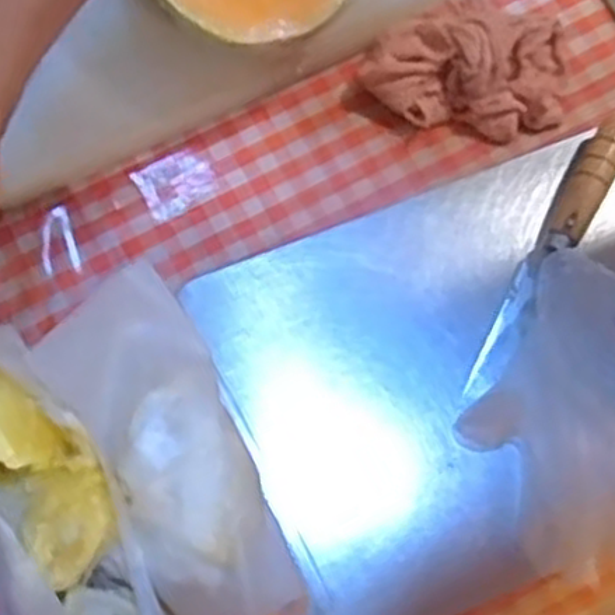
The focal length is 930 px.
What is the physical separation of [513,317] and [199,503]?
221 millimetres

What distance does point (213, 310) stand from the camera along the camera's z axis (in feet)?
1.84

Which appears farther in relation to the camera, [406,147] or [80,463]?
[406,147]

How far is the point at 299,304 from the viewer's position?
0.57m

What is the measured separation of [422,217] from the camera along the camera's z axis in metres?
0.59

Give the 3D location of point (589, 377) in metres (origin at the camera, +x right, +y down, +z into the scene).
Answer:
(0.160, 0.040, 0.531)

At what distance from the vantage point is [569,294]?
1.775 feet

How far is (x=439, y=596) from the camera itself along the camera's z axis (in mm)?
510

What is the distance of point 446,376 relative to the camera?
0.55 meters

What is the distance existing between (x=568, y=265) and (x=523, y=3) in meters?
0.20

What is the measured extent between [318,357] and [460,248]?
11.2cm

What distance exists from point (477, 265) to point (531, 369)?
0.252ft

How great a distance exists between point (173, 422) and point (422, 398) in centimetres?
16.5

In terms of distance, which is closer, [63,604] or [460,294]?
[63,604]

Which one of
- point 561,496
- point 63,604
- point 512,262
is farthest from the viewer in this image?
point 512,262

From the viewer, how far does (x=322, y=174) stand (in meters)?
0.59

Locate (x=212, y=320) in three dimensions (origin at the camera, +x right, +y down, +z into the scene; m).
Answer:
(-0.057, 0.008, 0.560)

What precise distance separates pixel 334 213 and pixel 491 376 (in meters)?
0.14

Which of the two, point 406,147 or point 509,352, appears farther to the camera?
point 406,147

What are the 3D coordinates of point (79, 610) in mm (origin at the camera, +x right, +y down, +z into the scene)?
(-109, 145, 439)

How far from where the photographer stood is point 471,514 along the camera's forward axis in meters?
0.53

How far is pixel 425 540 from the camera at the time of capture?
52.4cm

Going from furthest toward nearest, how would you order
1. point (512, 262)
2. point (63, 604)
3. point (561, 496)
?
1. point (512, 262)
2. point (561, 496)
3. point (63, 604)
